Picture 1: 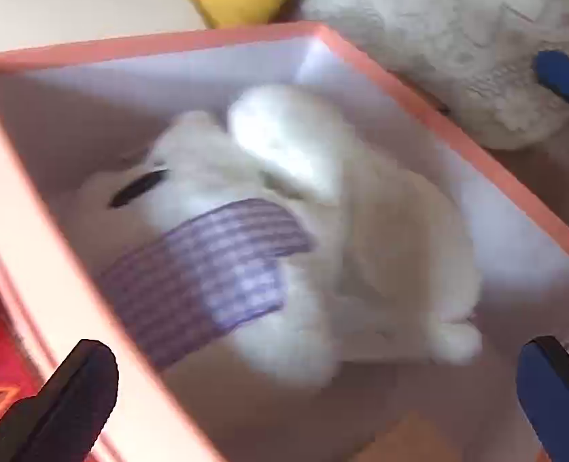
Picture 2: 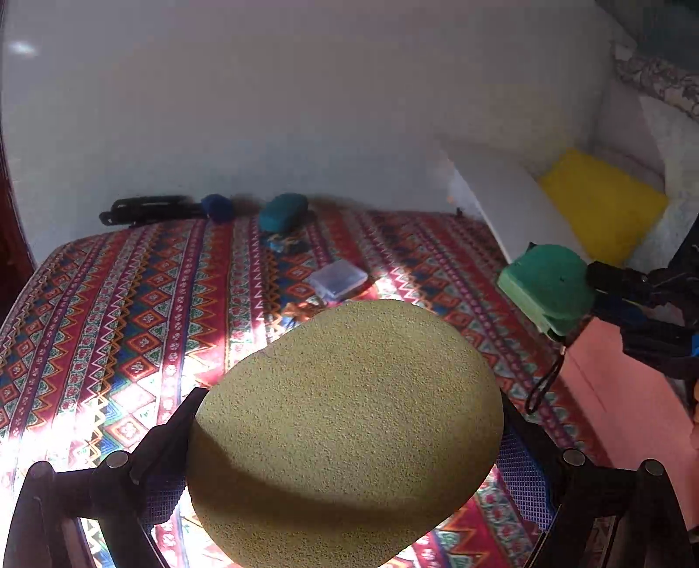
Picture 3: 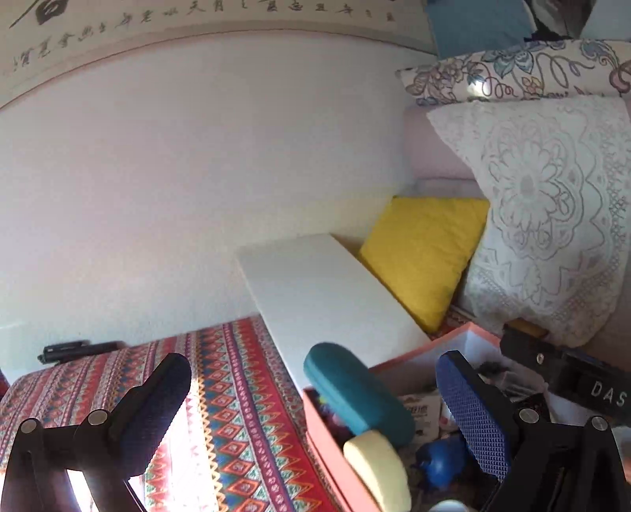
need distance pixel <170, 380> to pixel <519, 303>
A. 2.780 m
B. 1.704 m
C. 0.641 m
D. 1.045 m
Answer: C. 0.641 m
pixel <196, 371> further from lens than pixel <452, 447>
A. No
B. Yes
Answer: B. Yes
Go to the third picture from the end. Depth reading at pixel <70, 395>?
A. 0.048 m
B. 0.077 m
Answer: B. 0.077 m
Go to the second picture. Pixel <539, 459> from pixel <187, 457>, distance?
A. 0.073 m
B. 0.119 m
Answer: B. 0.119 m
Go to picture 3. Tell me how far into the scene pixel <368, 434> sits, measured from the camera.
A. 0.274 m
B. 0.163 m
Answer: B. 0.163 m
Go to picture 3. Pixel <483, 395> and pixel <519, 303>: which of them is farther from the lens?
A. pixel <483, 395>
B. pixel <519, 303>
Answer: B. pixel <519, 303>
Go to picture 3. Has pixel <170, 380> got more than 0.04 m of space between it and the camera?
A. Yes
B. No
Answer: A. Yes
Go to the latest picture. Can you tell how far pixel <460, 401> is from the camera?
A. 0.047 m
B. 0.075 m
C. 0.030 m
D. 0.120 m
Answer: B. 0.075 m
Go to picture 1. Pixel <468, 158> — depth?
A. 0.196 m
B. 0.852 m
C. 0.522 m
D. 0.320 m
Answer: D. 0.320 m
